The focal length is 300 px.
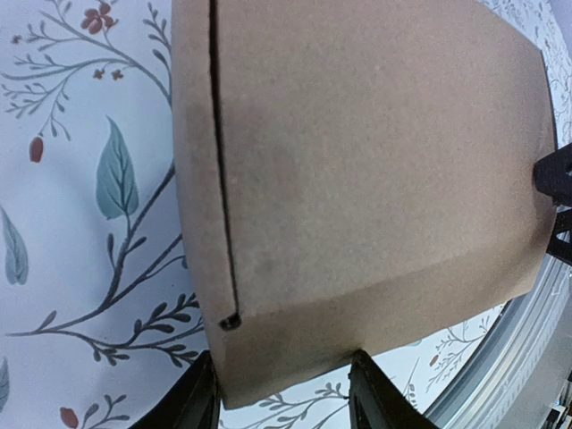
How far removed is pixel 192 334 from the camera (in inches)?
3.89

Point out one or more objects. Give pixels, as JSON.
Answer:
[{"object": "paper box", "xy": [375, 179]}]

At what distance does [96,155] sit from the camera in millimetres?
84

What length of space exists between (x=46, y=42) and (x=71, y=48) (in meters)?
0.01

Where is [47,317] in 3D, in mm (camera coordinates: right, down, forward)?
(-80, 37, 78)

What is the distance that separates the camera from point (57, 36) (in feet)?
0.24

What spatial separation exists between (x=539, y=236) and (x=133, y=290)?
0.630 feet

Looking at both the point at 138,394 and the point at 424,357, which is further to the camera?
the point at 424,357

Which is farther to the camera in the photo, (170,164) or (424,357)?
(424,357)

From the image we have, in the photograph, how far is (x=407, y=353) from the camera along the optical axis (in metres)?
0.14

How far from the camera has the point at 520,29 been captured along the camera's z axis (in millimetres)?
202

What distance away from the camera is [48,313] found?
78mm

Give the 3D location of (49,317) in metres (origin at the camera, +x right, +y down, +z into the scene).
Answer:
(-0.080, 0.037, 0.078)

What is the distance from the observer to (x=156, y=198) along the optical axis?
0.09m

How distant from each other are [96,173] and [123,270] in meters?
0.03

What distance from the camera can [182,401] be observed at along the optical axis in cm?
6.2

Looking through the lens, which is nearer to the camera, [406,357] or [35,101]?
[35,101]

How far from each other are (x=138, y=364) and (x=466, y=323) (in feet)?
0.62
